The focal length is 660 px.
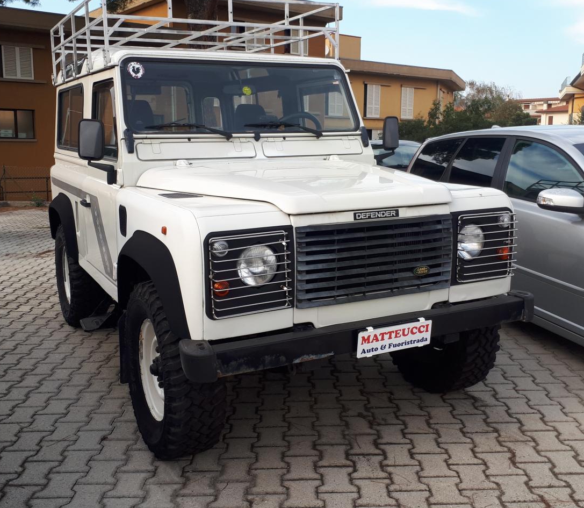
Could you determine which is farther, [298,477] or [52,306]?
[52,306]

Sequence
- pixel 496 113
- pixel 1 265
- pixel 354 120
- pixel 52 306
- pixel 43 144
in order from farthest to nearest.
pixel 496 113
pixel 43 144
pixel 1 265
pixel 52 306
pixel 354 120

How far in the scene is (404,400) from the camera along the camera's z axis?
444 cm

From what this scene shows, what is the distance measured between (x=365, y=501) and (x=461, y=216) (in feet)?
5.07

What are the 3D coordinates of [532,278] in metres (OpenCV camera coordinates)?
(1.86, 0.19, 5.07)

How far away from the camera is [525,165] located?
17.8 ft

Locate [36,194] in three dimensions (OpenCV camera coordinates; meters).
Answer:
(-8.62, -2.01, 22.36)

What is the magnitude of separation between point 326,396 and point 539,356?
185 cm

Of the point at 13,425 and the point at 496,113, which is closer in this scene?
the point at 13,425

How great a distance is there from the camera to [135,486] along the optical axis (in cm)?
339

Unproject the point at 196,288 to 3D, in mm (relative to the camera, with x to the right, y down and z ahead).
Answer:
(-429, 154, 2975)

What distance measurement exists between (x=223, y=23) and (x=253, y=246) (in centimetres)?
303

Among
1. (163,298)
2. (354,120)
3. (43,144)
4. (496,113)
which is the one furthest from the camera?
(496,113)

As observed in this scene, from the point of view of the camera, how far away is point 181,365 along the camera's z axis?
312 centimetres

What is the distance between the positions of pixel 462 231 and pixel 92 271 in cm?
294

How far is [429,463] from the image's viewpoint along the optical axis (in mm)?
3579

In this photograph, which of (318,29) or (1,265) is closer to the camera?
(318,29)

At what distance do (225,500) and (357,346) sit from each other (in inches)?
38.8

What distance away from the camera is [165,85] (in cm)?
442

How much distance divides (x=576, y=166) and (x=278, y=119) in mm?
2218

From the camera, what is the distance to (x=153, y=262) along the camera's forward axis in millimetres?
3300

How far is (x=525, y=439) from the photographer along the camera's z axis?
3.82 meters

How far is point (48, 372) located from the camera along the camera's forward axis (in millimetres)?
5088
